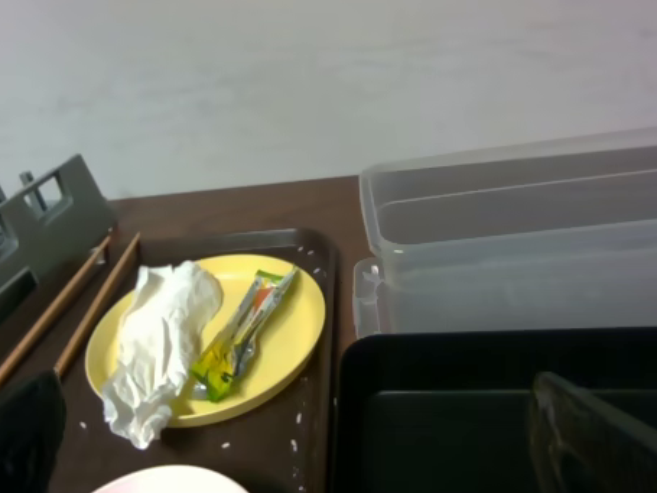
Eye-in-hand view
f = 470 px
- Are my finger tips less than 0.62 m off from the yellow plate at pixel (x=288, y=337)?
- Yes
